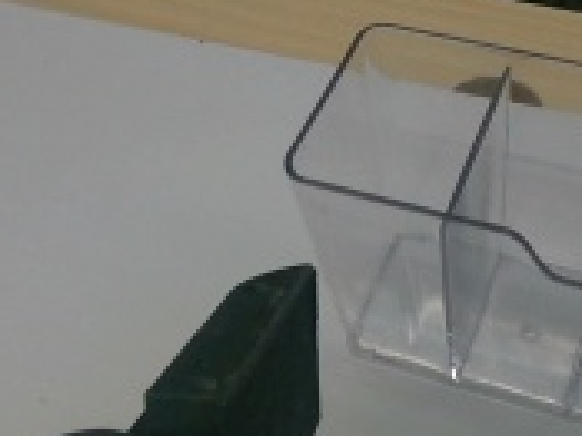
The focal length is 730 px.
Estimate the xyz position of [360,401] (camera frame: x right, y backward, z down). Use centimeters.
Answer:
(2.5, -25.2, 6.4)

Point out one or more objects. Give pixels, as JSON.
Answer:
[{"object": "clear divided organizer", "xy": [550, 264]}]

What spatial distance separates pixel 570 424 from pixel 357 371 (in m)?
0.078

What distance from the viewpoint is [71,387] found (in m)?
0.281

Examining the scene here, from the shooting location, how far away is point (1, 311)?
30.9cm

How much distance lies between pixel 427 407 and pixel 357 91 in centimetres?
11.1

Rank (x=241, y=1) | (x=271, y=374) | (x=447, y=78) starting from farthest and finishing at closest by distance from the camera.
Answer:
1. (x=241, y=1)
2. (x=447, y=78)
3. (x=271, y=374)

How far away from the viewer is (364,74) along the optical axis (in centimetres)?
21.7

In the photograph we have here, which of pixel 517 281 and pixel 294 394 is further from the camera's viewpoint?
pixel 517 281

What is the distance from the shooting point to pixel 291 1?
0.427 m

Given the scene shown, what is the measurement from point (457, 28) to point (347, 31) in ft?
0.195

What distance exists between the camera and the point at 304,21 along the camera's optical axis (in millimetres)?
415

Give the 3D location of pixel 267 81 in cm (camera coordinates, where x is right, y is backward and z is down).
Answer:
(-0.9, -36.0, -6.4)

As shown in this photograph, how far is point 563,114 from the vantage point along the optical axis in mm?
207

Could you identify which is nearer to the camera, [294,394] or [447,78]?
[294,394]

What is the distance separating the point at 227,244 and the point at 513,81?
0.473 feet

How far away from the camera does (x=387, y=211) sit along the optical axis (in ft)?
0.606

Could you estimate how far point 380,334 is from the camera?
249 millimetres
